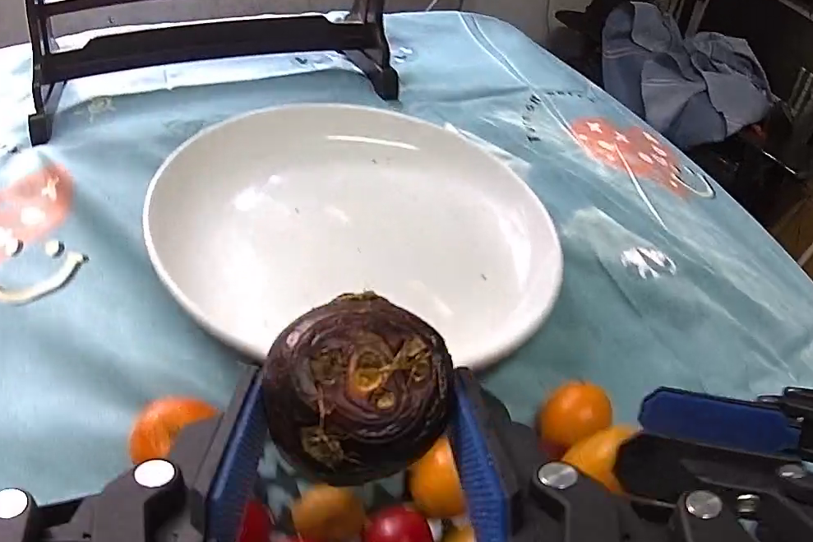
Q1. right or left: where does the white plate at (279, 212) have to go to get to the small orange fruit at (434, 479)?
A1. Right

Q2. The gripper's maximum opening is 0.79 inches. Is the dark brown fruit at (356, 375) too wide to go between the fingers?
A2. Yes

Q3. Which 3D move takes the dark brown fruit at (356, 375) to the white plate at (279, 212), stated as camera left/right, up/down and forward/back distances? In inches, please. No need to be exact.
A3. Left: 2 inches / up: 2 inches / forward: 9 inches

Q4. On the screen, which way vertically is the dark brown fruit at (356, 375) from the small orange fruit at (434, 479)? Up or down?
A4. Up

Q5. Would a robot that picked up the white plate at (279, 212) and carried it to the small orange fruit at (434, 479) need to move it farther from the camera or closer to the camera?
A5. Closer

